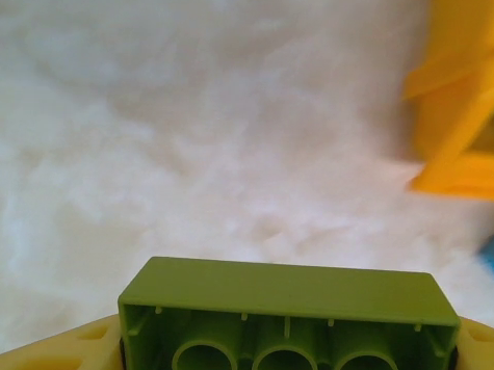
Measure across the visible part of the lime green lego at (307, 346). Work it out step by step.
Physical size ≈ 6.2 cm
Opposite edges: (125, 346), (453, 346)
Apparent size = 453 - 125 = 328 px
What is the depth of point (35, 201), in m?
0.20
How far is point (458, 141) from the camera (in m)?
0.17
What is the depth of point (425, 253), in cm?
23.0
